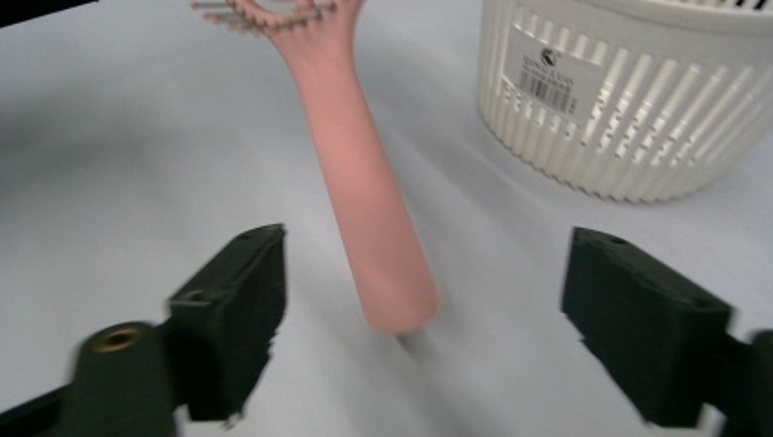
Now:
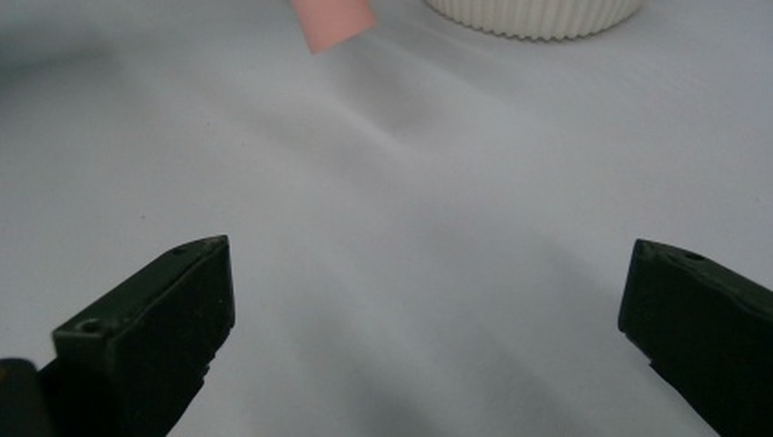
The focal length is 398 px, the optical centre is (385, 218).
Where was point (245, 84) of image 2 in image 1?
[280, 207]
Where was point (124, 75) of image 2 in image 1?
[156, 170]
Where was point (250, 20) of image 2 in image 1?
[292, 112]
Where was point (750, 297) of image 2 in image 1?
on the gripper
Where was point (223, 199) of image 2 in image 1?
hidden
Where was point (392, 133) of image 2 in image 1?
[438, 314]
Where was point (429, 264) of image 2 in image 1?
out of view
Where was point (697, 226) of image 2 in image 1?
out of view
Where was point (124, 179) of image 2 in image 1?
hidden
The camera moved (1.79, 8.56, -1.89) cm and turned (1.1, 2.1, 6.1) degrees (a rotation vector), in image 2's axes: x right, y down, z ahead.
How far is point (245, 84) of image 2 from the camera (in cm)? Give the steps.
Match in image 1: (280, 207)
Lens distortion: small
With the camera's turn undone = (280, 207) rotated by (-1.1, -2.1, -6.1) degrees = (264, 227)
Shift in y = 227 - 84 = 143 px
Pixels from centre = 227 - 218 = 9 px
Depth = (focal length × move down - pixels from centre × move ahead) / shift = (398 × 8.56 - 9 × (-1.89)) / 143 = (3406.88 - (-17.01)) / 143 = 3423.89 / 143 = 23.9 cm
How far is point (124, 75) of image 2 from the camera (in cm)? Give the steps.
Match in image 1: (156, 170)
Lens distortion: small
With the camera's turn undone = (156, 170) rotated by (-1.1, -2.1, -6.1) degrees = (133, 203)
Shift in y = 203 - 75 = 128 px
Pixels from centre = 203 - 218 = -15 px
Depth = (focal length × move down - pixels from centre × move ahead) / shift = (398 × 8.56 - (-15) × (-1.89)) / 128 = (3406.88 - 28.35) / 128 = 3378.53 / 128 = 26.4 cm
